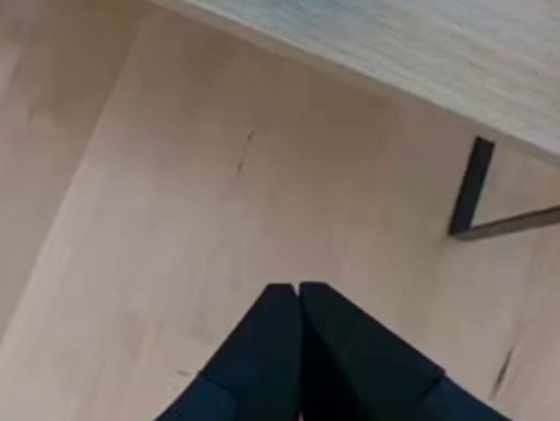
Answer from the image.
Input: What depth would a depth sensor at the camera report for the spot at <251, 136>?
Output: About 36.8 centimetres
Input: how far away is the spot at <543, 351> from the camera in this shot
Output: About 38.5 centimetres
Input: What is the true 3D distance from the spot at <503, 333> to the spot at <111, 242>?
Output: About 20.6 centimetres
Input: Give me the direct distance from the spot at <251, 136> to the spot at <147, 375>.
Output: About 13.0 centimetres
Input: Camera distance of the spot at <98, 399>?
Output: About 33.7 centimetres
